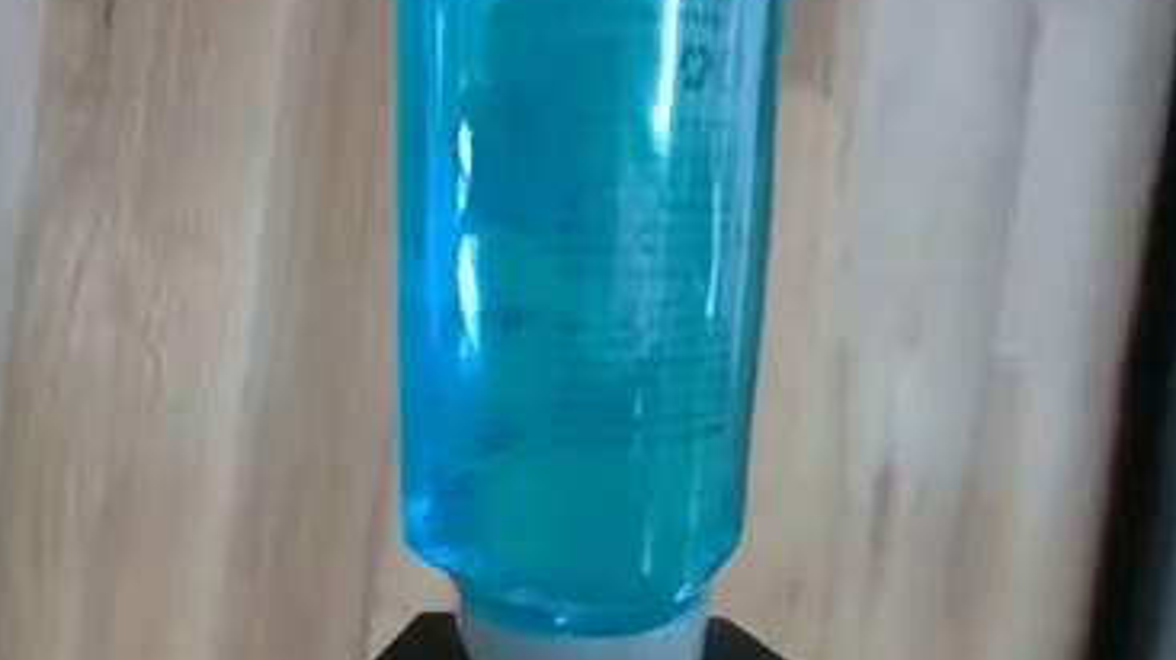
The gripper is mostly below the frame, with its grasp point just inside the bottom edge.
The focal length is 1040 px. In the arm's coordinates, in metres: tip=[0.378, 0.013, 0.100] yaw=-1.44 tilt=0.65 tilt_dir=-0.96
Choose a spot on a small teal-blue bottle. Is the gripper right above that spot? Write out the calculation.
Small teal-blue bottle: pixel (591, 8)
Going straight down, the gripper lands at: (209, 536)
Gap right in the image ≈ -0.021 m, after correcting for the viewing angle (in raw pixels, the point is right of the landing spot)
Gap up in the image ≈ 0.054 m
Image right, in the arm's axes = (cos(yaw), sin(yaw)) = (cos(-1.44), sin(-1.44)) = (0.130, -0.991)
Image up, in the arm's axes = (-sin(yaw), cos(yaw)) = (0.991, 0.130)
Move = gap right * image right + gap up * image up = -0.021 * (0.130, -0.991) + 0.054 * (0.991, 0.130) = (0.051, 0.028) m
Goal = tip + move = (0.378, 0.013) + (0.051, 0.028) = (0.429, 0.041) m
Distance to move = sqrt(0.051^2 + 0.028^2) = 0.058 m
Lined up (within 0.02 m)? 0.058 >= 0.02, so no
